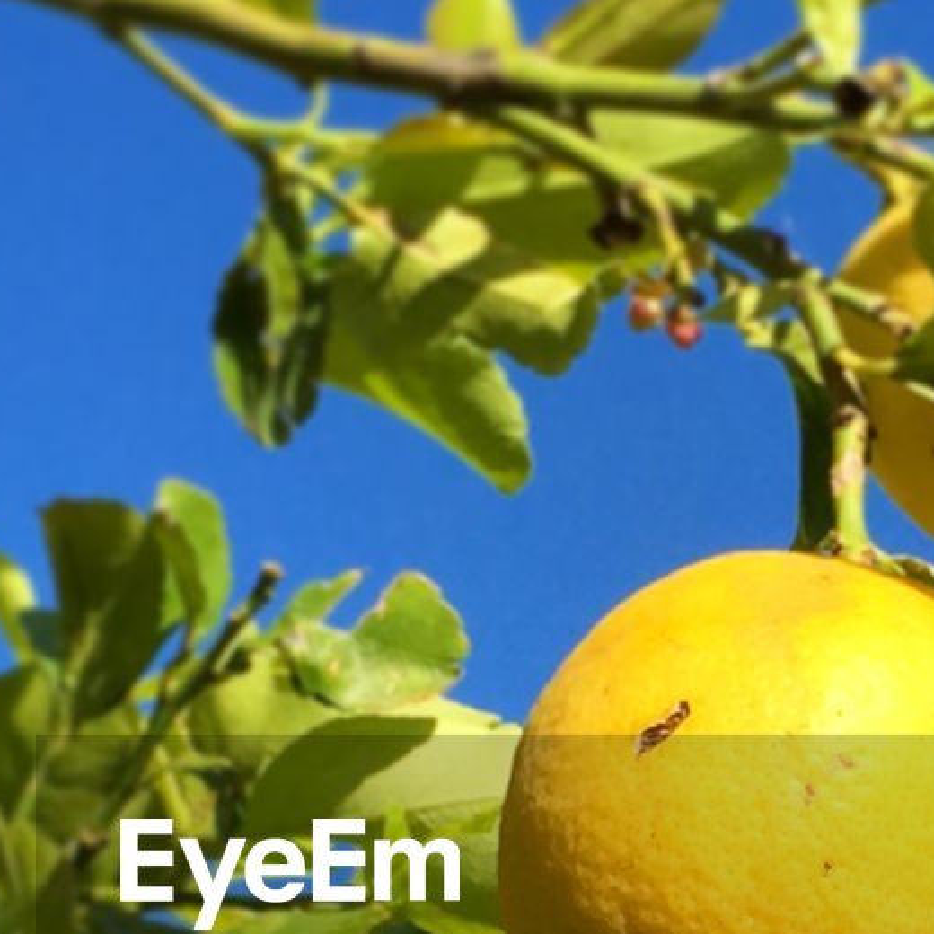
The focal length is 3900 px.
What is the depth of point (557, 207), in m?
0.513
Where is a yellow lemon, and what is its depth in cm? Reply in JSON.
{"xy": [776, 863], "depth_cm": 49.4}
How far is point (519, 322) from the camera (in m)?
0.522
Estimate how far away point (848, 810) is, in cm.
49.4
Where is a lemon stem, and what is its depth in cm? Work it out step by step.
Location: (839, 419)
Edges: (816, 277), (863, 557)
Size in the image = √((863 - 816)² + (557 - 277)²) = 284 px
Physical size ≈ 3.8 cm
Depth = focal length · physical size / size in the image = 3900 · 3.8 / 284 = 52.2 cm
